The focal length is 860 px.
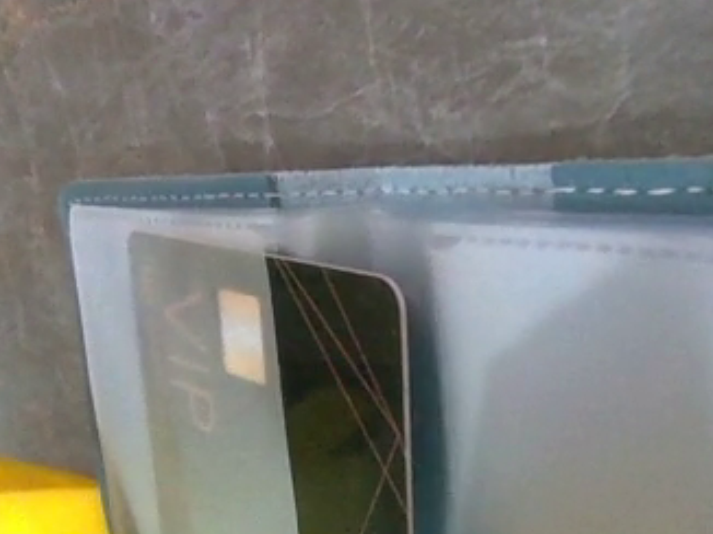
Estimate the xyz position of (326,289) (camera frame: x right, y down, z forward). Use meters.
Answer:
(-0.003, 0.003, 0.095)

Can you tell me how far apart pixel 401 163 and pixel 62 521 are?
105 mm

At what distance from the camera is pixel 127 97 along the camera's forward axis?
0.478ft

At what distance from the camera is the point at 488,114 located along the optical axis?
0.293 ft

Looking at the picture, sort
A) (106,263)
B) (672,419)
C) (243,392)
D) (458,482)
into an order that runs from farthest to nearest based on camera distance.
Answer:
(106,263), (243,392), (458,482), (672,419)

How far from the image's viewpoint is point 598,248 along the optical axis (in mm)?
73

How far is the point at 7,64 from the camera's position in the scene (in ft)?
0.592

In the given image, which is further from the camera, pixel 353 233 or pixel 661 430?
pixel 353 233

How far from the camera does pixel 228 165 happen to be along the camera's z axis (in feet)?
0.414

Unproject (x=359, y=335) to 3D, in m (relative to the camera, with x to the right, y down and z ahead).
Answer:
(0.000, 0.007, 0.092)

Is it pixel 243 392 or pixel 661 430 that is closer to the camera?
pixel 661 430

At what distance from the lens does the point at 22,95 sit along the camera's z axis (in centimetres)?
17.6

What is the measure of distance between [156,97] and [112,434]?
5.5 centimetres

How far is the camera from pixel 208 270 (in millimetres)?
113

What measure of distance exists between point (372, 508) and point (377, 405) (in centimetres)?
1.3

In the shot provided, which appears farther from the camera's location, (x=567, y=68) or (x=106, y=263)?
(x=106, y=263)

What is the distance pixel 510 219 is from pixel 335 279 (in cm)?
2.2

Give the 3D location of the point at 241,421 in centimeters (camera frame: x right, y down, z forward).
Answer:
(-1.5, 2.0, 11.3)

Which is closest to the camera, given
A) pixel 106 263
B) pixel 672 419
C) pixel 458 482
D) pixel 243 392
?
pixel 672 419

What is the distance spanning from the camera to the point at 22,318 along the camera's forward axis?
0.192 meters

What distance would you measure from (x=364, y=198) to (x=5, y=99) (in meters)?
0.111

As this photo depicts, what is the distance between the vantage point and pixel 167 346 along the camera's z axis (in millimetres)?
124

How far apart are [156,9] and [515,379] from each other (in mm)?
87
